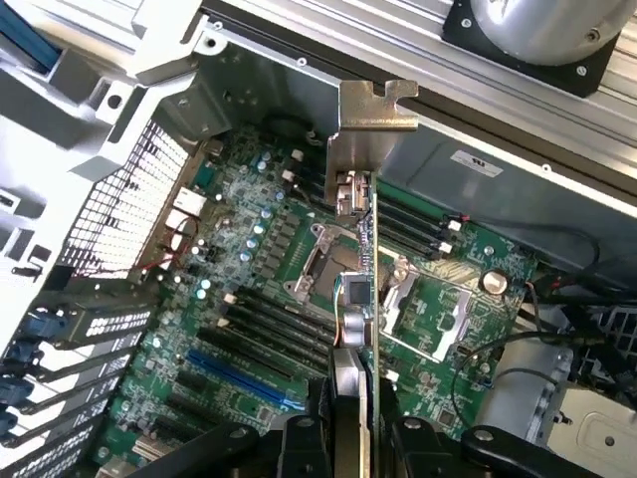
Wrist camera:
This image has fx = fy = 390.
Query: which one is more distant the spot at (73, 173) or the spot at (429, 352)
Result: the spot at (429, 352)
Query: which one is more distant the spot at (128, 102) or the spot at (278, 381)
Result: the spot at (278, 381)
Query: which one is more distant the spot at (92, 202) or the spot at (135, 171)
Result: the spot at (135, 171)
